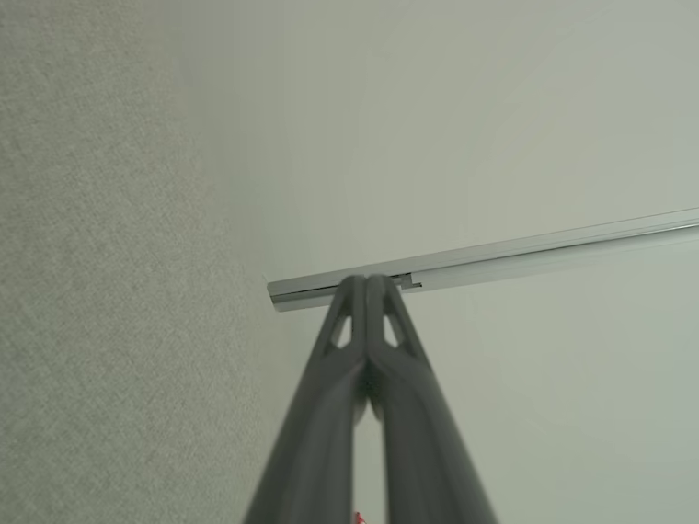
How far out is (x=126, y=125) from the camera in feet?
0.887

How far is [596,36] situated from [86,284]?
0.655 m

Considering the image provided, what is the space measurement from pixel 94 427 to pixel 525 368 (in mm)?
685

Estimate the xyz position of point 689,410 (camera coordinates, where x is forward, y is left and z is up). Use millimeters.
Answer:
(737, -589, -259)

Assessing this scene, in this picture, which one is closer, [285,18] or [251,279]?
[251,279]

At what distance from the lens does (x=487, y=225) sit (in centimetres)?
70.1

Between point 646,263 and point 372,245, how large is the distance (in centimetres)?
42.2

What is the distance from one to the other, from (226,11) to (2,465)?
62.3 cm

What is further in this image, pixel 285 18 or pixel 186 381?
pixel 285 18

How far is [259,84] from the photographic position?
659 millimetres

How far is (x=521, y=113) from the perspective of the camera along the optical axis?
0.626 metres

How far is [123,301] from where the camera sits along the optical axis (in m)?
0.238

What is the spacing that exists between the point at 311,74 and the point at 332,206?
0.645 feet

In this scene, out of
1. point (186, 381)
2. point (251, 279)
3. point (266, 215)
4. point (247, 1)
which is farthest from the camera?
point (266, 215)

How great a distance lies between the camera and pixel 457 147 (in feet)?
2.157

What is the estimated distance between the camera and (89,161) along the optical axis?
0.236 m

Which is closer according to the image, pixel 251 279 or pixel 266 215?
pixel 251 279

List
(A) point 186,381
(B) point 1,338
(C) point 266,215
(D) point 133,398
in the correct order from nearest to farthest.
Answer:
1. (B) point 1,338
2. (D) point 133,398
3. (A) point 186,381
4. (C) point 266,215

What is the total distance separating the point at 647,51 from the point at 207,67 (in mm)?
612

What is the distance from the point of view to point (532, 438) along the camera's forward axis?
0.796m

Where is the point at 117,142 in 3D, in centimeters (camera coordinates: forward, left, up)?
(26.0, 13.1, 6.7)

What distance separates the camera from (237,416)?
0.321m

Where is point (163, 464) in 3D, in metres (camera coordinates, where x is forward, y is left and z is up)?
(0.243, 0.098, -0.107)
